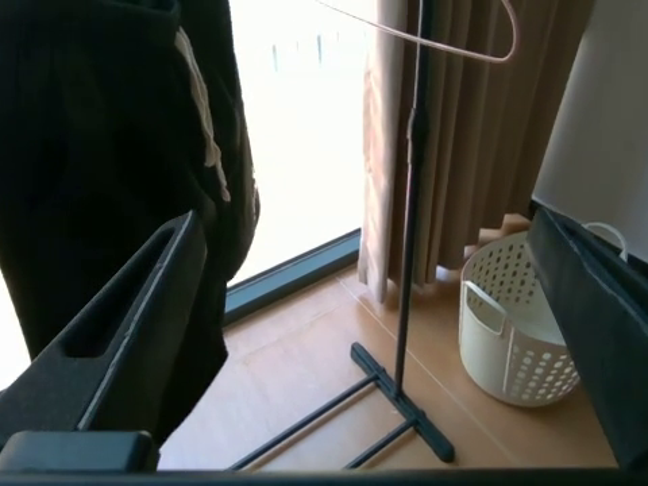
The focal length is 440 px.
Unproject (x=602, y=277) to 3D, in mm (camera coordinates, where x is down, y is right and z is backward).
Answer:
(12, 98, -150)

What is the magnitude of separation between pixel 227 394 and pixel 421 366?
588 mm

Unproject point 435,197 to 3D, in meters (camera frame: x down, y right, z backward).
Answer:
(-0.137, 0.339, -1.334)

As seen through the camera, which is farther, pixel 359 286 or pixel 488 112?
pixel 359 286

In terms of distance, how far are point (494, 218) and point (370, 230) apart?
23.09 inches

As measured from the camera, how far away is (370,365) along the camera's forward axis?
4.289 ft

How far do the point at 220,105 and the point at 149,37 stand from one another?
13.6 centimetres

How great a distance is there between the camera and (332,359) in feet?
4.471

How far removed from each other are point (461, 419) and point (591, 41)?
122.6 cm

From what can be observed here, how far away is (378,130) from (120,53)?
79.9cm

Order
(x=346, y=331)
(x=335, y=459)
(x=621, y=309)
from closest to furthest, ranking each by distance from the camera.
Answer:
1. (x=621, y=309)
2. (x=335, y=459)
3. (x=346, y=331)

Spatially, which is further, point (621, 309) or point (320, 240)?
point (320, 240)

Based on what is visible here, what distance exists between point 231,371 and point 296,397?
224mm

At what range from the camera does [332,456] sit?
3.718ft

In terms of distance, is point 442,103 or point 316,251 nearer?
point 442,103

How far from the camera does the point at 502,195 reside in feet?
5.118

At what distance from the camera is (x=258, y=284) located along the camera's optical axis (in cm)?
154.9

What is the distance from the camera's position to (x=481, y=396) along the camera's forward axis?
1.227 m

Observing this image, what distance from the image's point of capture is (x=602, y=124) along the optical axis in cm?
141.0

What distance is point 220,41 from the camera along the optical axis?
47.5cm

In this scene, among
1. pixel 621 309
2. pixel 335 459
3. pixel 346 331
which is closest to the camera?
pixel 621 309

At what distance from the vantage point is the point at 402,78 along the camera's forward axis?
1039mm

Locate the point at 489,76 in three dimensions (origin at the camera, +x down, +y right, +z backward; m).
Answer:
(-0.448, 0.444, -1.165)
